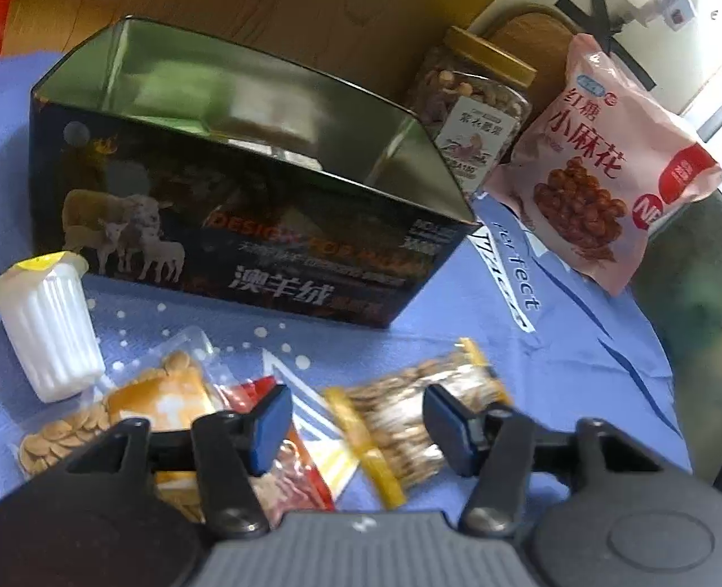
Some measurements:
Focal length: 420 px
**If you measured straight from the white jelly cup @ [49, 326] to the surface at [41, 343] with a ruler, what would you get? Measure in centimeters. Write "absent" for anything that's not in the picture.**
~0.7 centimeters

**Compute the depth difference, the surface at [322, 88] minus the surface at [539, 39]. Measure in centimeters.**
Estimated -11.0 centimeters.

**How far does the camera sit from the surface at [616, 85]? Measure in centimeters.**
The depth is 34.2 centimeters.

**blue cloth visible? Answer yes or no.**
Yes

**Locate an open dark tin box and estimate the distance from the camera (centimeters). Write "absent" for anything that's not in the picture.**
[240, 225], 16.4 centimeters

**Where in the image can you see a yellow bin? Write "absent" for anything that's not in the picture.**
absent

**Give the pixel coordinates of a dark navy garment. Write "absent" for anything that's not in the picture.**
absent

